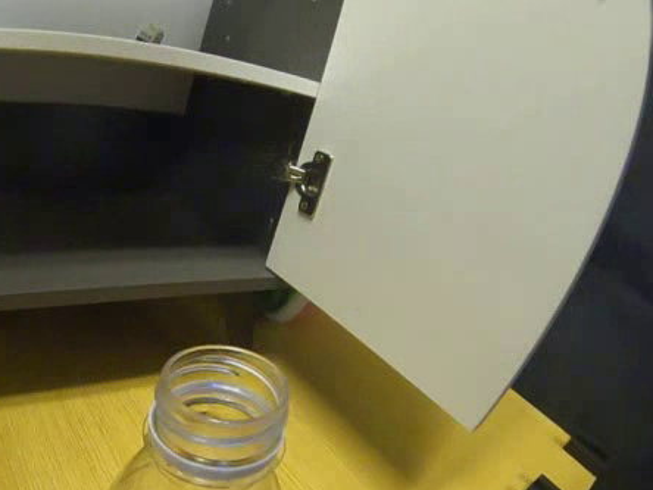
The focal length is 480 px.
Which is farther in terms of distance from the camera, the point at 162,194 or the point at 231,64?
the point at 162,194

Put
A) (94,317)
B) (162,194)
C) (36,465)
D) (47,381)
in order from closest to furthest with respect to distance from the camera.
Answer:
1. (36,465)
2. (47,381)
3. (94,317)
4. (162,194)

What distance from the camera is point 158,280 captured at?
319 millimetres

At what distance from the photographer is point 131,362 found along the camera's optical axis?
382 mm

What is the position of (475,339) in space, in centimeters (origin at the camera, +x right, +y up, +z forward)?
(9.3, -6.0, 27.3)

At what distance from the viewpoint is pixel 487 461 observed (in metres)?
0.423

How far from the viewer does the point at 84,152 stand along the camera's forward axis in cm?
47.1

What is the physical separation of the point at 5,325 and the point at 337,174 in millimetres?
340

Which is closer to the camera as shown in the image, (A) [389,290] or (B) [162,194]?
(A) [389,290]

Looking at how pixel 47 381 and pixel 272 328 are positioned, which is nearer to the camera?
pixel 47 381

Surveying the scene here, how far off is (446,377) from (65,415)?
0.917 feet

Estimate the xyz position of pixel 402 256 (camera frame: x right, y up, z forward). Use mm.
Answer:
(51, -8, 313)

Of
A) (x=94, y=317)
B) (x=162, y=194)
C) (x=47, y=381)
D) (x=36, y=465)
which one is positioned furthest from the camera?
(x=162, y=194)

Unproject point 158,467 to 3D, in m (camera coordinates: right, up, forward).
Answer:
(-0.038, -0.059, 0.094)

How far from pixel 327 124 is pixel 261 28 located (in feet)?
0.662

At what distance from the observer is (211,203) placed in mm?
478

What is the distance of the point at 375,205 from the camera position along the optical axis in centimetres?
32.9

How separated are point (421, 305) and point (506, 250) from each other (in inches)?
2.78

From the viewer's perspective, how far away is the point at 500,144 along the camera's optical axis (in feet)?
0.886

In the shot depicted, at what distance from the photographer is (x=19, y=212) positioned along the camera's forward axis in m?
0.355

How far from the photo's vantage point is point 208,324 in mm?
482

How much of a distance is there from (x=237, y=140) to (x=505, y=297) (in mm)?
311

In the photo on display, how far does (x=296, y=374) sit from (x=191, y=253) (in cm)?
17.7
